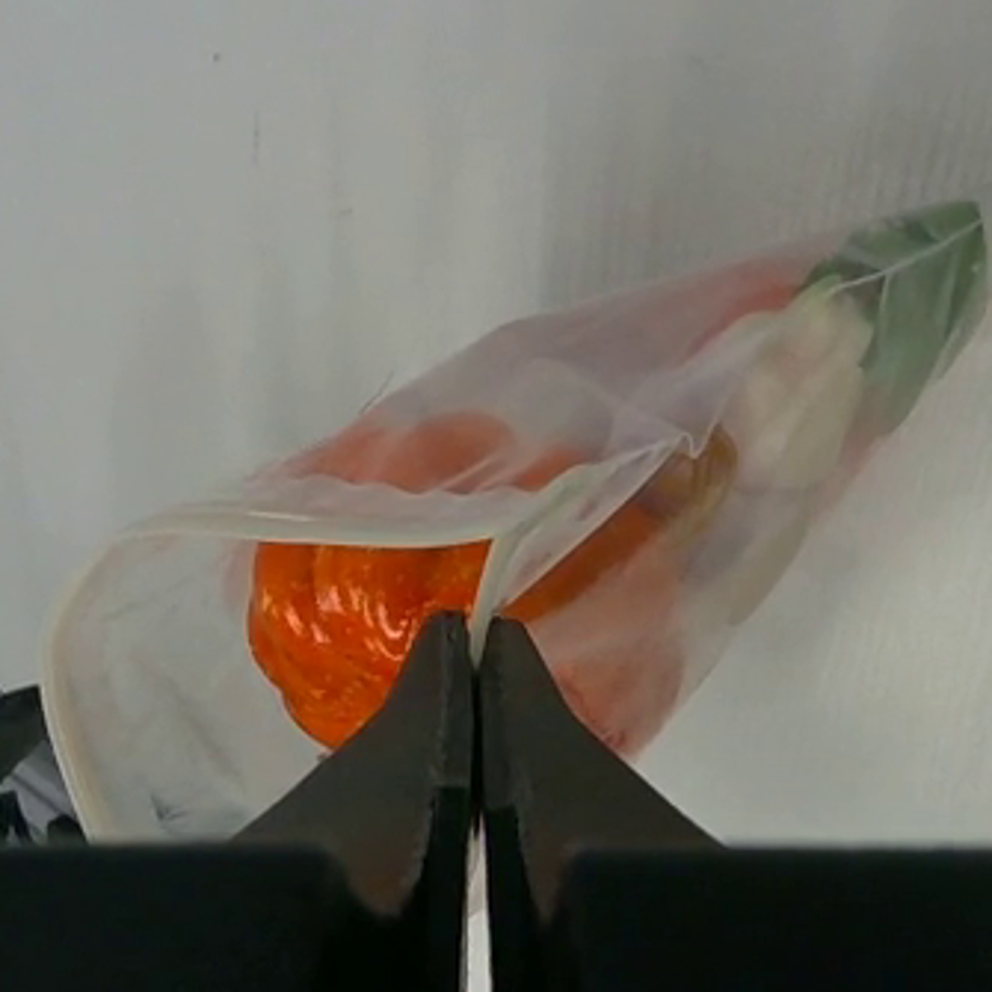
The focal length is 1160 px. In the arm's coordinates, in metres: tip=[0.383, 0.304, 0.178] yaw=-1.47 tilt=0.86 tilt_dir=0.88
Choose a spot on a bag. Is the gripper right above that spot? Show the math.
Bag: pixel (614, 472)
Where the gripper would land: (935, 403)
Offset right in the image: about -0.005 m
Offset up in the image: about 0.014 m, after correcting for the viewing angle (in raw pixels, the point is below the landing spot)
Image right, in the arm's axes = (cos(yaw), sin(yaw)) = (cos(-1.47), sin(-1.47)) = (0.101, -0.995)
Image up, in the arm's axes = (-sin(yaw), cos(yaw)) = (0.995, 0.101)
Move = offset right * image right + offset up * image up = -0.005 * (0.101, -0.995) + 0.014 * (0.995, 0.101) = (0.013, 0.006) m
Goal = tip + move = (0.383, 0.304) + (0.013, 0.006) = (0.396, 0.310) m
Length of the move = sqrt(0.013^2 + 0.006^2) = 0.014 m
Lined up (within 0.02 m)? 0.014 < 0.02, so yes
